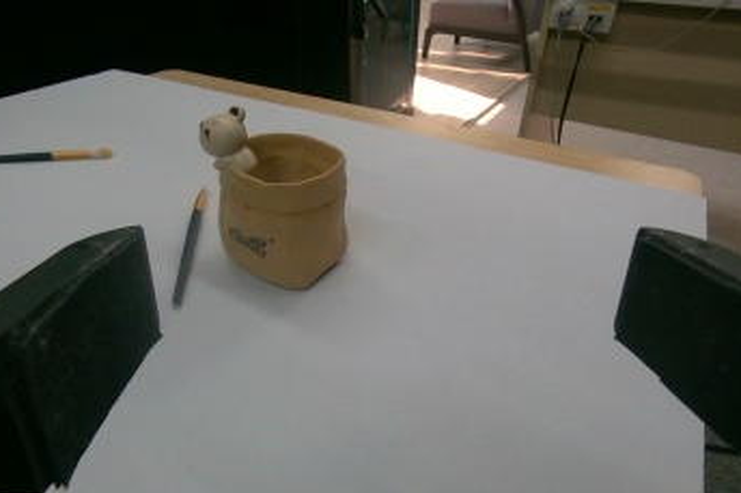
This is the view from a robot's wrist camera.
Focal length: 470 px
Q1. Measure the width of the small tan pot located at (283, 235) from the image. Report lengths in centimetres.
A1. Close to 7.7 centimetres.

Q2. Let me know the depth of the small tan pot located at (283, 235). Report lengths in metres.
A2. It's about 0.276 metres away.

